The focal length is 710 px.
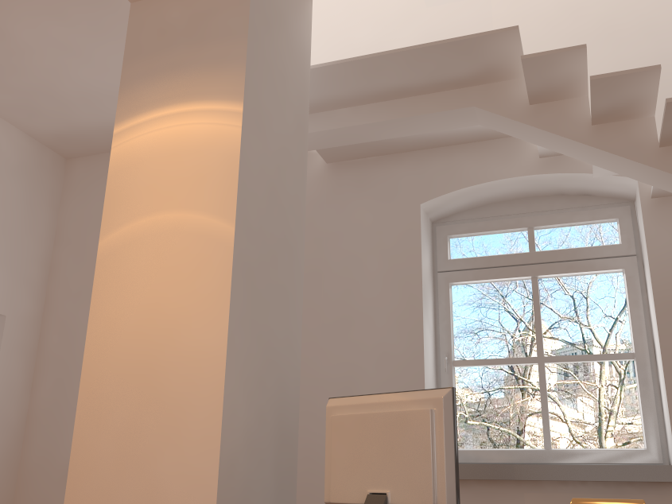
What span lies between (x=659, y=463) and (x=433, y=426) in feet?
7.80

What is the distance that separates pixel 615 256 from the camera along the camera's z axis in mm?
4392

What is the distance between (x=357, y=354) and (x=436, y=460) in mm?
2220

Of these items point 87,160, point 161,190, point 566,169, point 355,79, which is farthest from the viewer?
point 87,160

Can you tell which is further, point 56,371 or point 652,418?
point 56,371

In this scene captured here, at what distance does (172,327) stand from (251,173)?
71 cm

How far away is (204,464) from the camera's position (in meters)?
2.44

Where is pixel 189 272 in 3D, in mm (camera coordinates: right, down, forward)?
(-563, 78, 2711)

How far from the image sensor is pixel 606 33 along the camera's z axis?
452 centimetres

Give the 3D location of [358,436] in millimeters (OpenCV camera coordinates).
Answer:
(76, 627, 2395)

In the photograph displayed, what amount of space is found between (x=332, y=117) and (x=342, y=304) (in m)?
1.20

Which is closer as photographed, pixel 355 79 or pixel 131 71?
pixel 131 71

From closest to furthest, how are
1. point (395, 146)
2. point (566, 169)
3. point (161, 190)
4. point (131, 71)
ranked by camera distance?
1. point (161, 190)
2. point (131, 71)
3. point (566, 169)
4. point (395, 146)

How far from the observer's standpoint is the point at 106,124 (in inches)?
205

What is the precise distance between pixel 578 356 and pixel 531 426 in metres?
1.83

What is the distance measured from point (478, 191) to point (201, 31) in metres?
2.22

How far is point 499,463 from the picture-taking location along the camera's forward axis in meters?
4.26

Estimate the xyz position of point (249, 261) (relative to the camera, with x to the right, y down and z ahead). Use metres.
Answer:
(-0.34, 0.04, 2.79)

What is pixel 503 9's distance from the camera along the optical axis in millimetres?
4828

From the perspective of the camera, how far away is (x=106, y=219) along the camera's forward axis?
9.62 ft

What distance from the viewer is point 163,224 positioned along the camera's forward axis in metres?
2.82

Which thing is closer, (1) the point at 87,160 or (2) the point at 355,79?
(2) the point at 355,79

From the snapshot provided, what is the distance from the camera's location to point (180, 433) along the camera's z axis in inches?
98.8
